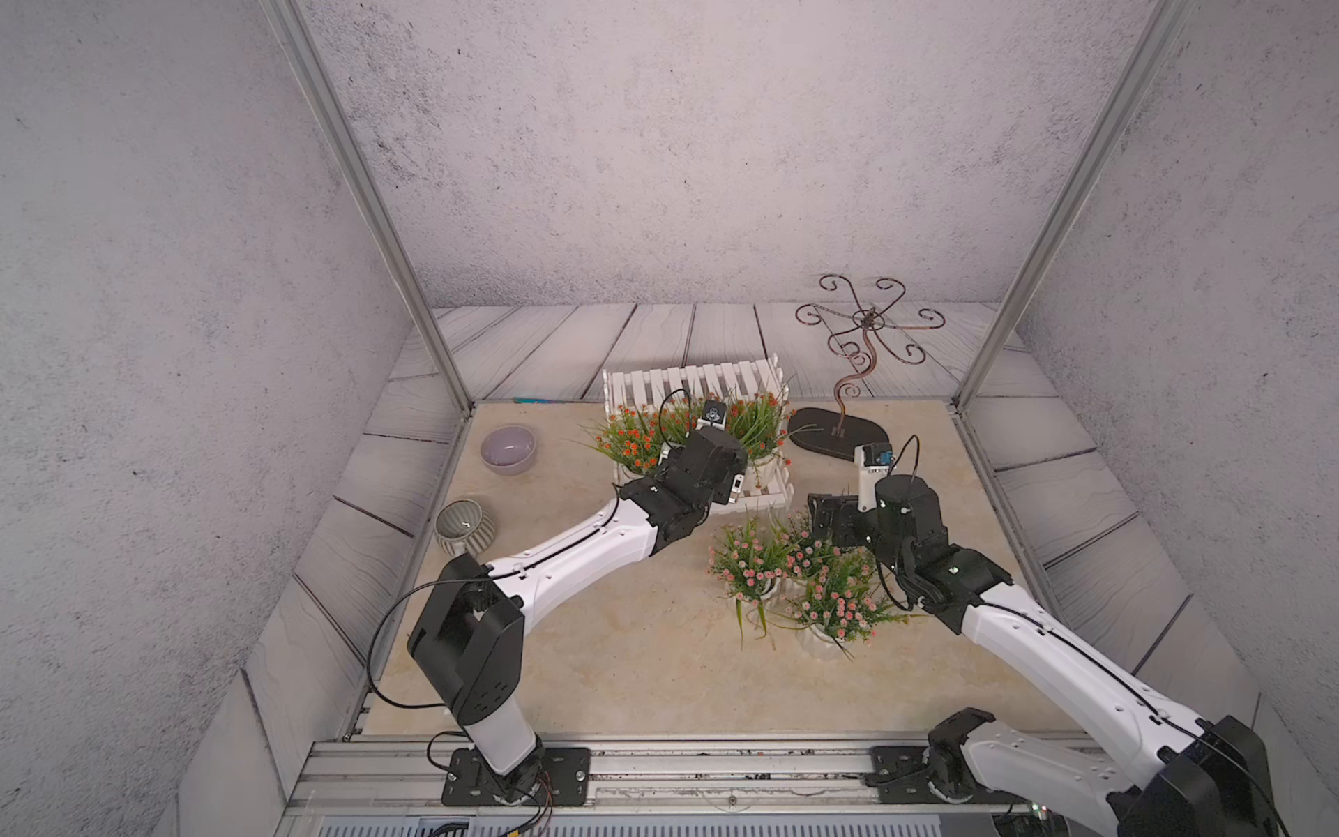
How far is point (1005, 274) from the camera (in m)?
1.02
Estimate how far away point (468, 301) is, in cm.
106.9
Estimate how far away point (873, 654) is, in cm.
86.2
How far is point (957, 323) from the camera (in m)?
1.12
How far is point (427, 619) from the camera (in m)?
0.48
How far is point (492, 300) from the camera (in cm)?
106.9
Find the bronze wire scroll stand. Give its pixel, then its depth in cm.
(870, 321), 92.3 cm
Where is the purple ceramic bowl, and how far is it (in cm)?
(505, 449), 110.3 cm
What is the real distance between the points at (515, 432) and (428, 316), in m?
0.29
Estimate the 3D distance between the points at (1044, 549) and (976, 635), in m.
0.60
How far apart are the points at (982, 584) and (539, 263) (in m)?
0.89
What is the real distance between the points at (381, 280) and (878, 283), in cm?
91.0
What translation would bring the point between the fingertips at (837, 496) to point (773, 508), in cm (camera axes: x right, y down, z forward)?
-9.4, 2.2, 2.6
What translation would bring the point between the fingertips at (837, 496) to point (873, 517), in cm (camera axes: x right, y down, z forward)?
1.2, 1.5, -12.5
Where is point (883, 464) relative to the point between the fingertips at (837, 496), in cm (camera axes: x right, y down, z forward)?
2.5, -5.6, -12.6
